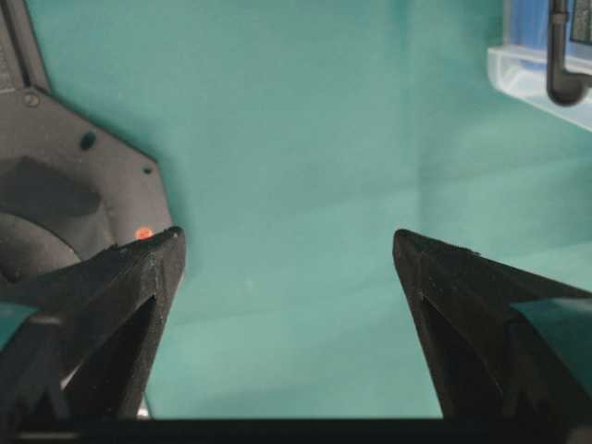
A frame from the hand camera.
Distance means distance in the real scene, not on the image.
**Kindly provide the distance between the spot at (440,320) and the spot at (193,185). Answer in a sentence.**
The distance of the spot at (440,320) from the spot at (193,185) is about 29.2 cm.

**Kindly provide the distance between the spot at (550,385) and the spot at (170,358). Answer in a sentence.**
The distance of the spot at (550,385) from the spot at (170,358) is about 40.7 cm.

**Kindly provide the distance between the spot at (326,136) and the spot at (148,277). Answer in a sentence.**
The distance of the spot at (326,136) from the spot at (148,277) is about 29.2 cm.

